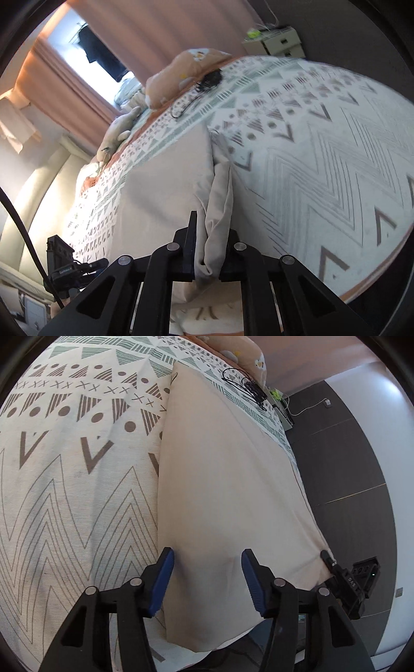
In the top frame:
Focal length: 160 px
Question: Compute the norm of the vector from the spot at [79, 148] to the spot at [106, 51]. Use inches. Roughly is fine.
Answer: That's roughly 45 in.

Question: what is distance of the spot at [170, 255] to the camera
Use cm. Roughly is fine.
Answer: Around 7 cm.

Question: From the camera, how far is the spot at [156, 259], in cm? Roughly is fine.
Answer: Approximately 7 cm.

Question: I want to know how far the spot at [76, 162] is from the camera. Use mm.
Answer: About 1436 mm.

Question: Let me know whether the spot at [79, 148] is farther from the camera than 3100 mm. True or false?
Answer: False.

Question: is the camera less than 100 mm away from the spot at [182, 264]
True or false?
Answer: True.

